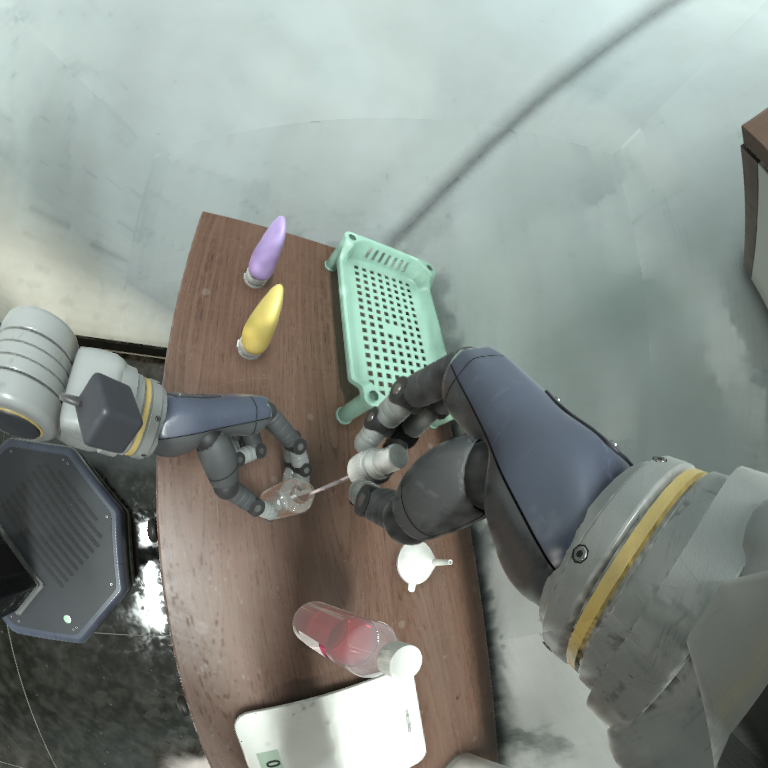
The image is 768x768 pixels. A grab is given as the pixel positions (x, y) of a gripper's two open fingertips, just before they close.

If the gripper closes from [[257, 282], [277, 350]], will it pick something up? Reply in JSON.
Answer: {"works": true}

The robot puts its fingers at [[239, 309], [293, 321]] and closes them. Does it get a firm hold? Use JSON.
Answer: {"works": true}

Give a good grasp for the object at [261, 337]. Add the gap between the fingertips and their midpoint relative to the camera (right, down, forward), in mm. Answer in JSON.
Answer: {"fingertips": [[246, 314], [283, 315]], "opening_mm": 40, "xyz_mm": [-119, -70, 322]}

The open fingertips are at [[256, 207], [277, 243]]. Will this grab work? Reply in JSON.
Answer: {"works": false, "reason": "finger_hits_object"}

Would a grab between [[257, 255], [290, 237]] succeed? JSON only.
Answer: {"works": true}

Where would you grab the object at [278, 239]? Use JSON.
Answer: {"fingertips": [[255, 242], [286, 241]]}

